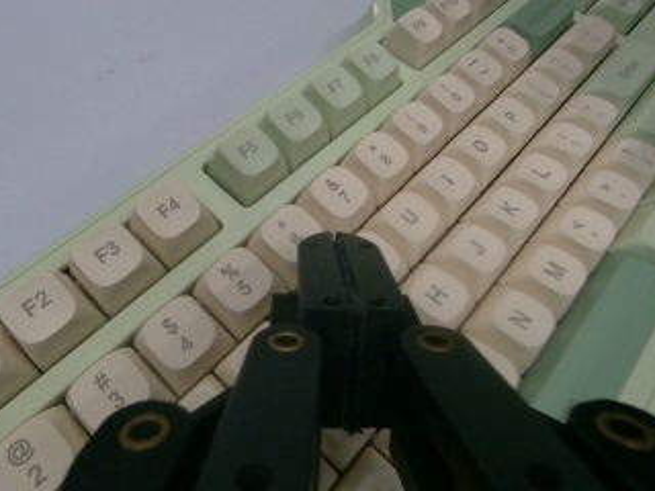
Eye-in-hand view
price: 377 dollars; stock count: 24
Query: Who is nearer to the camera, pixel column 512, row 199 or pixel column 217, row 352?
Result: Looks like pixel column 217, row 352.
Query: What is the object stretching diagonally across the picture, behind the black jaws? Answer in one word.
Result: Keyboard
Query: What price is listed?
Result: The listed price is 377 dollars.
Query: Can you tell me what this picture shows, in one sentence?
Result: A black gripper is held over a keyboard with cream and green keys.
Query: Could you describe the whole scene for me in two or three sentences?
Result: A pale green keyboard with cream and green keycaps lies at an angle on a plain, light bluish-grey surface. In the foreground, a black gripper with brass-coloured rings at its joints has its jaws closed together over the keys.
